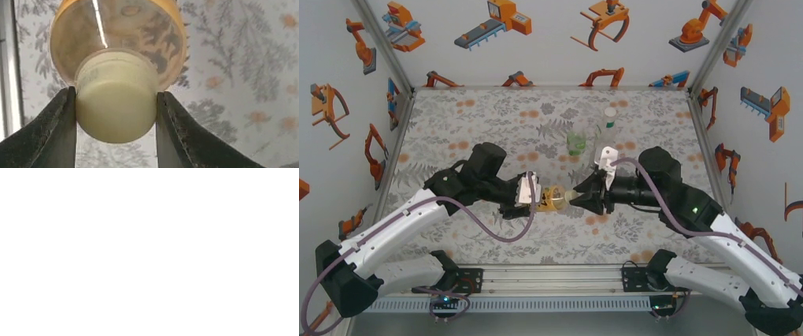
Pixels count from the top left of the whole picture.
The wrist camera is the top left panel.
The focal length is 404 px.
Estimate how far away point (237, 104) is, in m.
0.460
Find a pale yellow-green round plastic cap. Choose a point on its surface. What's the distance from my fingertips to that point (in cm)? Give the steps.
Where the fingertips would meet: at (118, 98), depth ≈ 14.9 cm
Pale yellow-green round plastic cap: at (116, 97), depth ≈ 13.7 cm
Ahead = object depth - fingertip depth = 13.7 - 14.9 = -1.2 cm
Right of the fingertips ≈ -0.1 cm
Down from the fingertips ≈ -0.2 cm
Total distance = √(ahead² + right² + down²) = √((-1.2)² + (-0.1)² + (-0.2)²) = 1.2 cm
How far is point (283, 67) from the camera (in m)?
0.481
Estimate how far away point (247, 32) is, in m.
0.499
